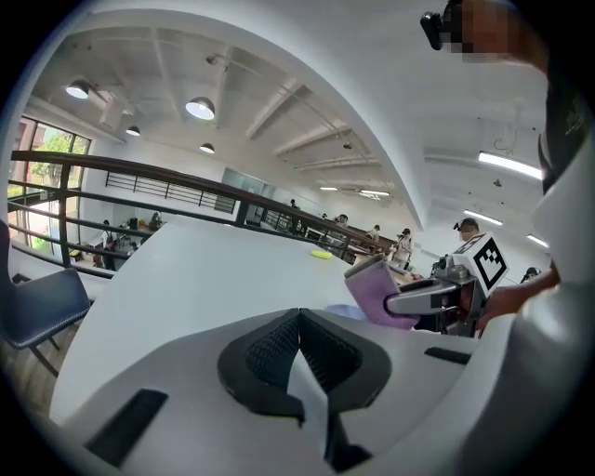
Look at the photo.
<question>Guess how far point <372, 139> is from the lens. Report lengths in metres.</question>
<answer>approximately 1.42 meters</answer>
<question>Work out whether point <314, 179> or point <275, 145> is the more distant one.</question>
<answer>point <314, 179></answer>
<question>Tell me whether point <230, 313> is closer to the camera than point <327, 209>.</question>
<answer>yes</answer>
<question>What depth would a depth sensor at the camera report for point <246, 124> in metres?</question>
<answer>approximately 4.23 meters</answer>
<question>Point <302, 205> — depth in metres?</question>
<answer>approximately 6.10 meters</answer>
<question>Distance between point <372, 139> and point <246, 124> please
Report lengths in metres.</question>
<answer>approximately 5.04 meters</answer>
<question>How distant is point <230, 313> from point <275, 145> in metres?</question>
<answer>approximately 6.84 meters</answer>
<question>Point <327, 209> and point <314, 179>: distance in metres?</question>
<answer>approximately 1.64 meters</answer>
